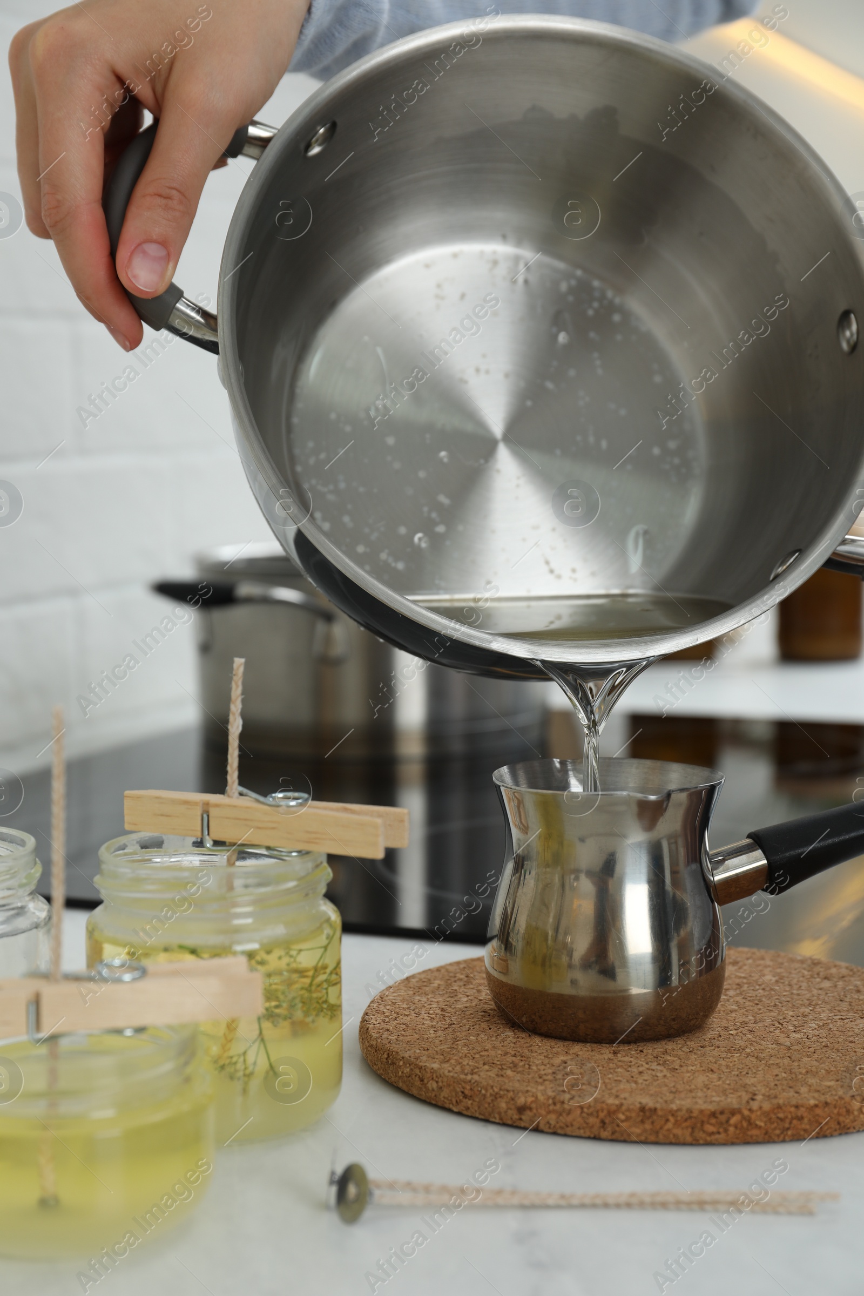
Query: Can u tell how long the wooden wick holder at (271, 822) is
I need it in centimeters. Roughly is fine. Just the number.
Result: 7
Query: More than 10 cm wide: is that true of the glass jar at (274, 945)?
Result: No
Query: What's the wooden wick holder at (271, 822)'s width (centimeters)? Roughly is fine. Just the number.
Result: 1
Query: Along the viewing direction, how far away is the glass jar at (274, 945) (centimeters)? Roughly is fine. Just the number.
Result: 49
